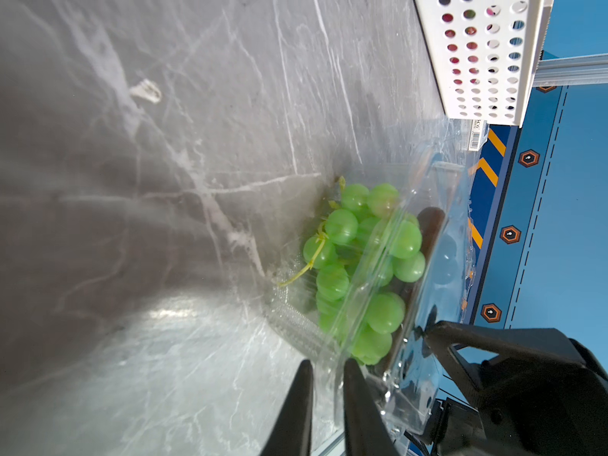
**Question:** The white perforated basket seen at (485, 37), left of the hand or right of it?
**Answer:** Right

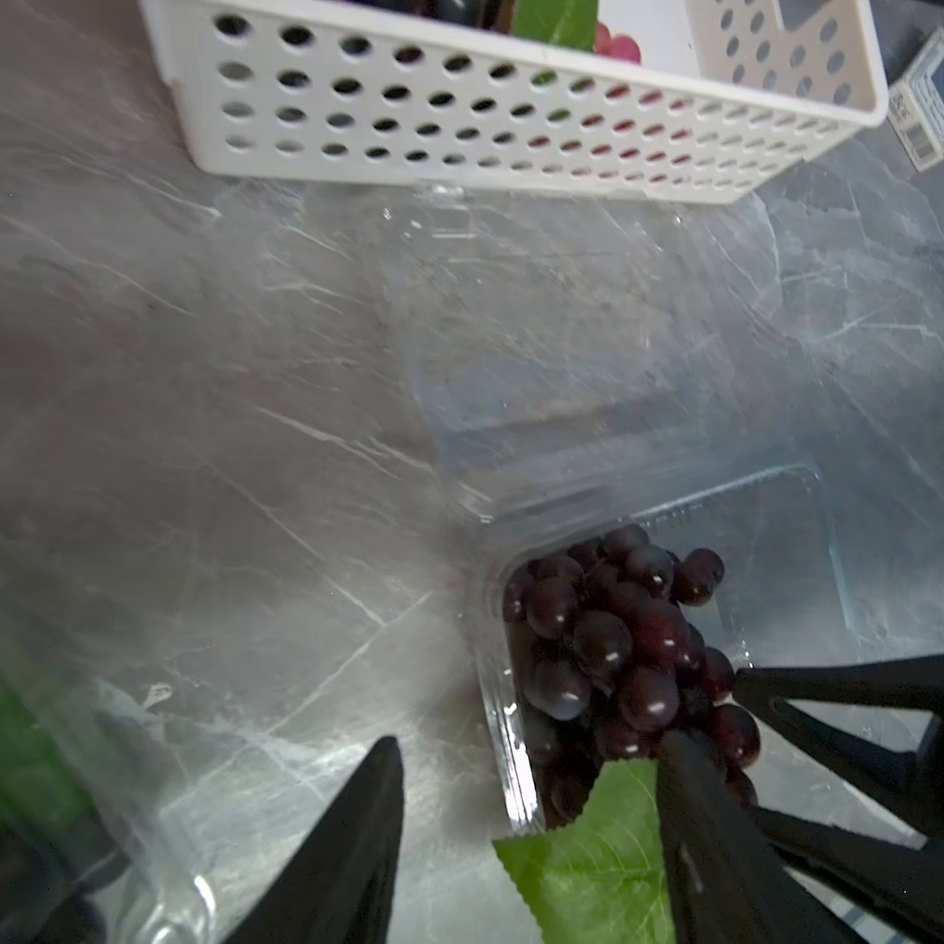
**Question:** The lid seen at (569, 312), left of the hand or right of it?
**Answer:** Right

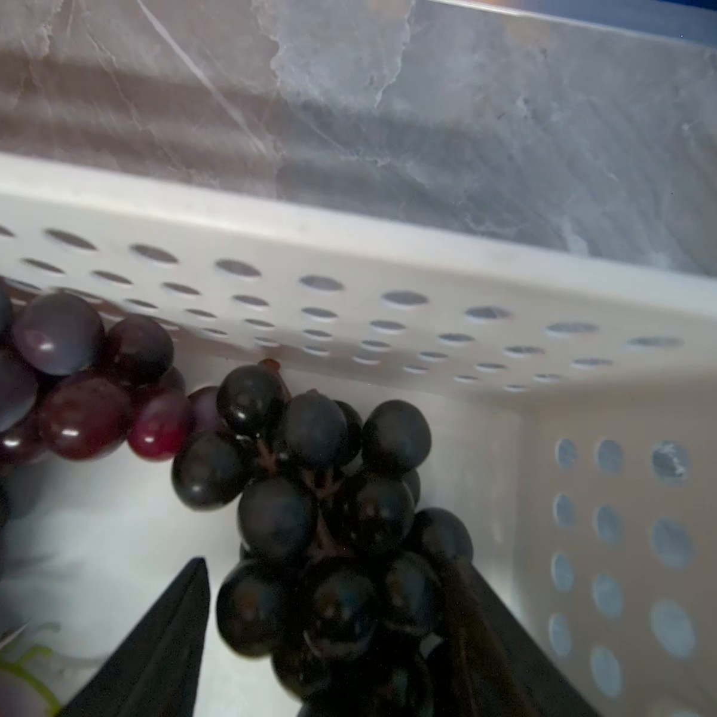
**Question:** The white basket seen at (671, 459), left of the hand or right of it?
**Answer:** Right

